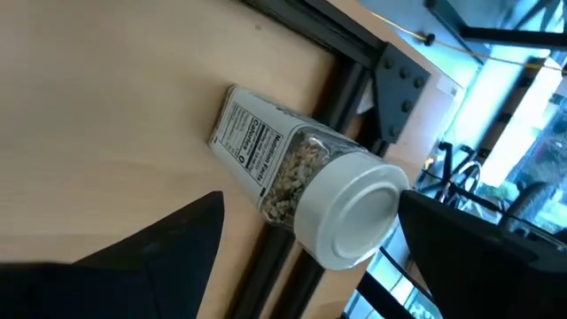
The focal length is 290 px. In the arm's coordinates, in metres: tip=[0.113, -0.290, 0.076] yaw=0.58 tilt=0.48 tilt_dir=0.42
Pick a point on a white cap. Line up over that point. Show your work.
White cap: pixel (353, 213)
Spot straight below the gripper: (312, 209)
Error right in the image: about 0.011 m
Error up in the image: about 0.001 m
Image right, in the arm's axes = (cos(yaw), sin(yaw)) = (cos(0.58), sin(0.58)) = (0.836, 0.548)
Image up, in the arm's axes = (-sin(yaw), cos(yaw)) = (-0.548, 0.836)
Move = error right * image right + error up * image up = 0.011 * (0.836, 0.548) + 0.001 * (-0.548, 0.836) = (0.009, 0.007) m
New position = tip + move = (0.113, -0.290) + (0.009, 0.007) = (0.122, -0.283) m
Distance to move = sqrt(0.009^2 + 0.007^2) = 0.011 m
Lined up to begin with (within 0.02 m)? 0.011 < 0.02, so yes
